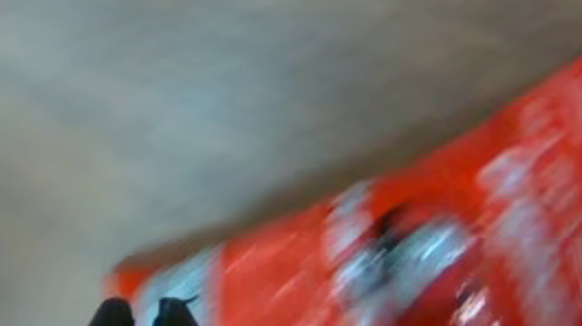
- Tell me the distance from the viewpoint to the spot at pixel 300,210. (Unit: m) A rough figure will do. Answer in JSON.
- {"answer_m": 0.16}
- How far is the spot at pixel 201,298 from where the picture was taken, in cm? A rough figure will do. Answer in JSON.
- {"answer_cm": 17}
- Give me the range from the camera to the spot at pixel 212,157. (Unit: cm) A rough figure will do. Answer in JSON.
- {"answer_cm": 16}
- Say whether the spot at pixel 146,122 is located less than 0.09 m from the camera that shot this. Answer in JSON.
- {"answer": false}
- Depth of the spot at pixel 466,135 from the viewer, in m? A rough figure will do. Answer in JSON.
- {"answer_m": 0.13}
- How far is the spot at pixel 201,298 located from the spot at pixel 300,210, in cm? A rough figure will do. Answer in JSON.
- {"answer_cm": 4}
